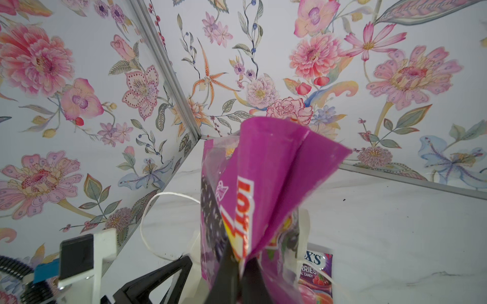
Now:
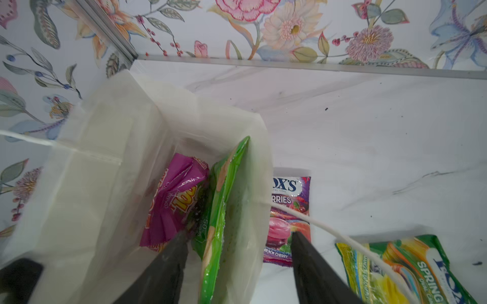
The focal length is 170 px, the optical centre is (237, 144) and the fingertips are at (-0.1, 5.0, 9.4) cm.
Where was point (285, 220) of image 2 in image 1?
[311, 289]
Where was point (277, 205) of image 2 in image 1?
[304, 274]
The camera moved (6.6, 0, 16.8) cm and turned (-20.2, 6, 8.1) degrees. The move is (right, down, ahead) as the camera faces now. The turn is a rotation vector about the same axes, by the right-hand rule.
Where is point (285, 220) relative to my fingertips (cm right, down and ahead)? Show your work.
In image 1: (311, 289)
Lens distortion: small, but non-square pixels can throw off triangulation
Depth ≈ 31.0 cm
Right of the camera ≈ 8.9 cm
Down from the camera ≈ 13.1 cm
From the fingertips = (right, down, depth) - fingertips = (8.9, 13.1, 31.0) - (-0.1, 5.0, 9.4) = (9.0, 8.1, 21.6) cm
Between the fingers? no
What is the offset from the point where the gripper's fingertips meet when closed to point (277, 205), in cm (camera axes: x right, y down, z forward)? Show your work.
In image 1: (304, 274)
Lens distortion: small, but non-square pixels can throw off triangulation
Depth ≈ 31.3 cm
Right of the camera ≈ 7.4 cm
Down from the camera ≈ 10.7 cm
From the fingertips = (right, down, depth) - fingertips = (7.4, 10.7, 31.3) - (-0.1, 5.0, 9.4) = (7.5, 5.7, 21.9) cm
Between the fingers? no
